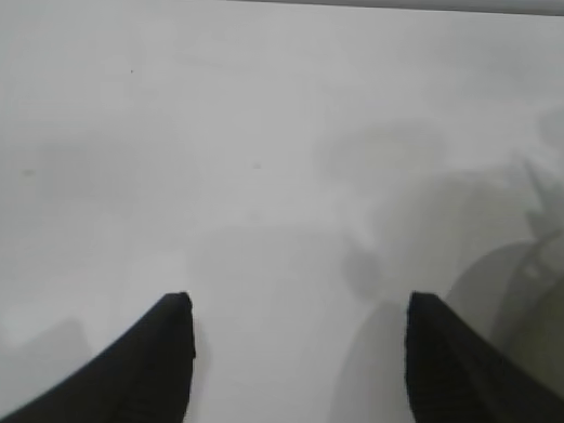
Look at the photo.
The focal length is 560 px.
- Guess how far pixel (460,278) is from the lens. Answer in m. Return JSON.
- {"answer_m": 0.338}
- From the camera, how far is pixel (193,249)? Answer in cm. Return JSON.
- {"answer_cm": 27.1}
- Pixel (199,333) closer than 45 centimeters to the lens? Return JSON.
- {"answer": true}
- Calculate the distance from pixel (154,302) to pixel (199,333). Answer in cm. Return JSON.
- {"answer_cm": 2.5}
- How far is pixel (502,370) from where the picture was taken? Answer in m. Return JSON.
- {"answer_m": 0.087}
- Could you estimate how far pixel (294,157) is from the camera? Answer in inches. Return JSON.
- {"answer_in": 12.5}
